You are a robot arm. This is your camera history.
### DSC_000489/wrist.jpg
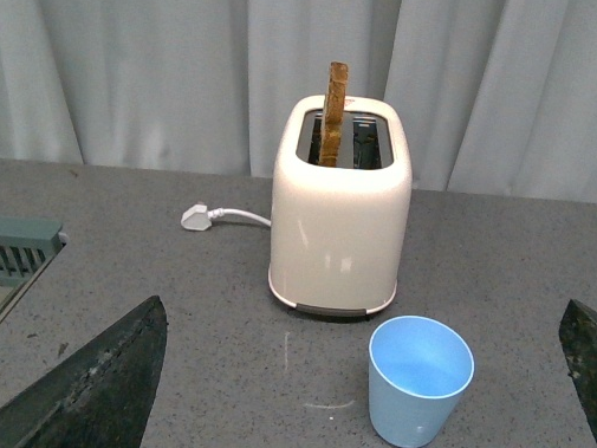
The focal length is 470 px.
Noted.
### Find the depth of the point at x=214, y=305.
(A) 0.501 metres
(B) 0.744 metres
A

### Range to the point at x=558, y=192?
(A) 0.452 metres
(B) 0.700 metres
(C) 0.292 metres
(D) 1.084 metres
B

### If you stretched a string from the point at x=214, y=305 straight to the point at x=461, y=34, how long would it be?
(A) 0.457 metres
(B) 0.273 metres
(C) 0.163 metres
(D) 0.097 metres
A

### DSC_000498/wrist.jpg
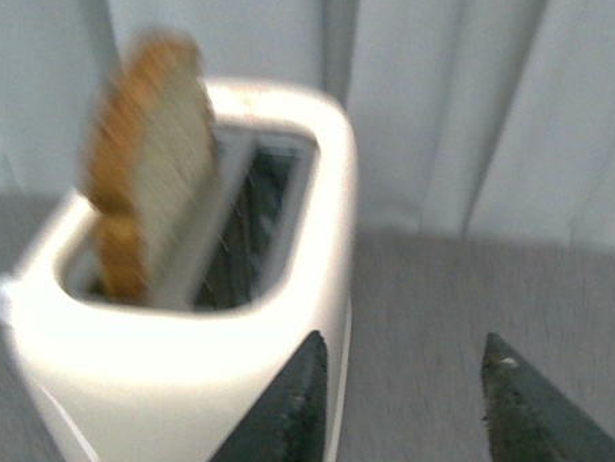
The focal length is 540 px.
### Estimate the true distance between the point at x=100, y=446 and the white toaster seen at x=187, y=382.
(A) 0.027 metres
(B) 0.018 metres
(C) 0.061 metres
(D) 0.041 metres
C

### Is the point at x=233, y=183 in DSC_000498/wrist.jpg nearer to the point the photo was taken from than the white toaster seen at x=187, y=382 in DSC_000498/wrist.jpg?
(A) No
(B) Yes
A

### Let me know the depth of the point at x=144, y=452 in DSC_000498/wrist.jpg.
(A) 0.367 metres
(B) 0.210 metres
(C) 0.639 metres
B

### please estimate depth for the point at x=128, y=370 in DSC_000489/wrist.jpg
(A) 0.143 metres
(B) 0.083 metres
B

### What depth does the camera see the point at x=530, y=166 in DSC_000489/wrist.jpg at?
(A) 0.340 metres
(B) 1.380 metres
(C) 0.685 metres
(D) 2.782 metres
C

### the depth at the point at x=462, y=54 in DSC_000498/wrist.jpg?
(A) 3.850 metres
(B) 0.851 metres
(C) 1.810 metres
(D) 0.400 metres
D

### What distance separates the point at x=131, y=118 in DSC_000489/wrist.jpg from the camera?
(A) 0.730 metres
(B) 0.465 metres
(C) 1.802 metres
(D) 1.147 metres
A

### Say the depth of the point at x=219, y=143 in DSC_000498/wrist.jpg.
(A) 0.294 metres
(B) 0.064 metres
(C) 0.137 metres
A

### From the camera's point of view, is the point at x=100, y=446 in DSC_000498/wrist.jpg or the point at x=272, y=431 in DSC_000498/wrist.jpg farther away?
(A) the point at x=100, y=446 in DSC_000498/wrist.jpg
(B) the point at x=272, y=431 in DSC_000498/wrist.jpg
A

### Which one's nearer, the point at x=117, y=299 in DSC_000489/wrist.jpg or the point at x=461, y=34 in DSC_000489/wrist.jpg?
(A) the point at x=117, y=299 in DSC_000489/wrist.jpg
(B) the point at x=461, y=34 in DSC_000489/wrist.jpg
A

